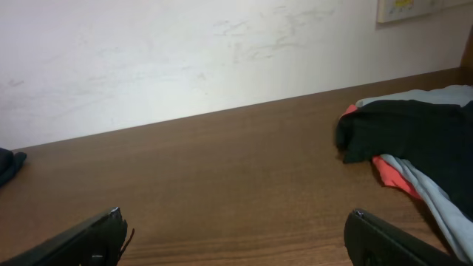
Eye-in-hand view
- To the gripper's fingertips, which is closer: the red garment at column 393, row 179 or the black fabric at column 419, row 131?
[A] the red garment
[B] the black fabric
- A
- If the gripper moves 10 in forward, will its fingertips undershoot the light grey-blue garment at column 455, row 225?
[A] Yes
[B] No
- B
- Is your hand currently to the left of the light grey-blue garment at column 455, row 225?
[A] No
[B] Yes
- B
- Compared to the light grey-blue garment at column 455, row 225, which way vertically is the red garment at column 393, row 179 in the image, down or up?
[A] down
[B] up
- B
